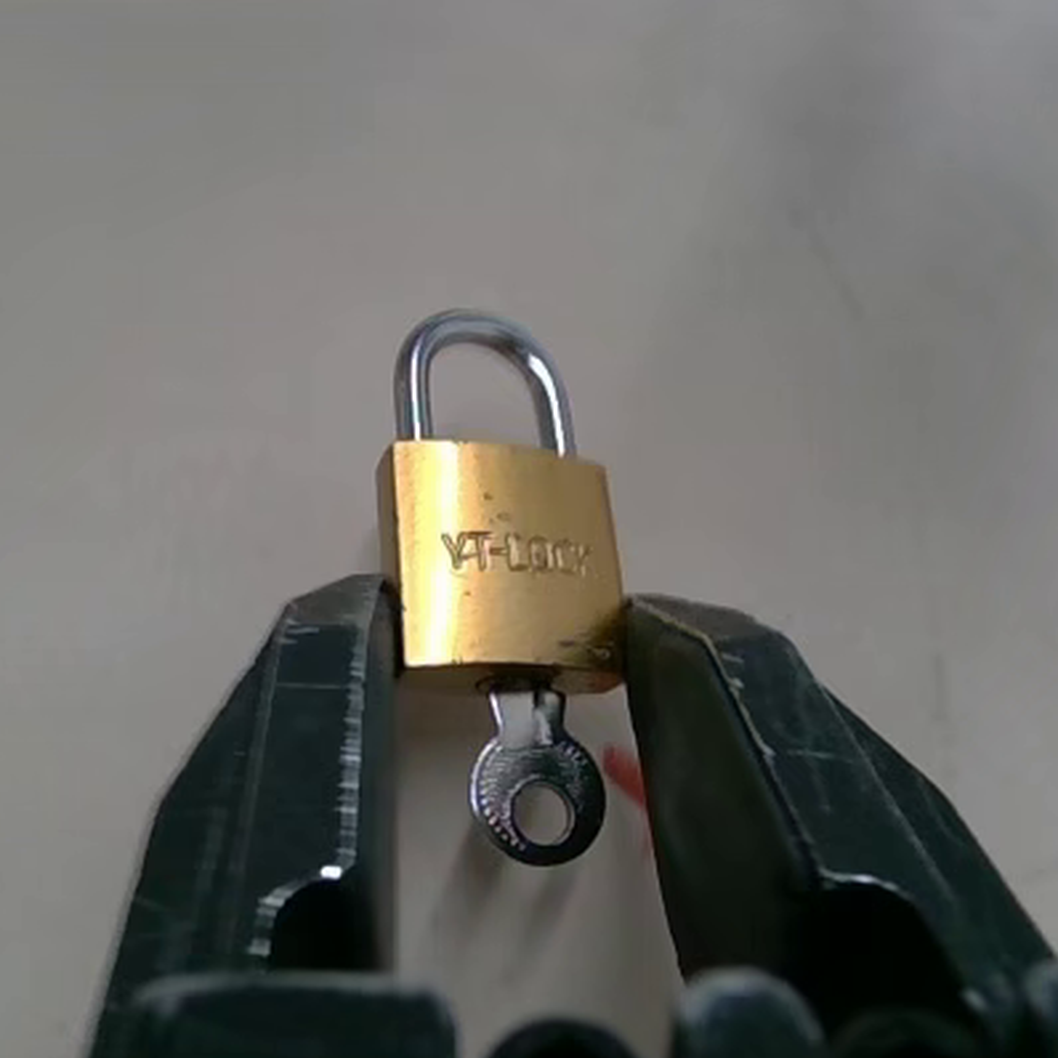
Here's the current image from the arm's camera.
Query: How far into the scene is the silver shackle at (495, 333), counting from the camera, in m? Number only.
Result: 0.127
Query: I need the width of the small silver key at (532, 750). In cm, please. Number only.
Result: 1.3
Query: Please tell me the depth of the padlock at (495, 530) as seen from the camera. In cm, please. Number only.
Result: 10.7
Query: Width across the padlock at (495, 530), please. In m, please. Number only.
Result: 0.024
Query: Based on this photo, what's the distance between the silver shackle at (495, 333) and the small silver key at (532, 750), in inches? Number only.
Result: 2.0
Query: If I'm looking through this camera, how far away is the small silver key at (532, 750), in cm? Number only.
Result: 10.3
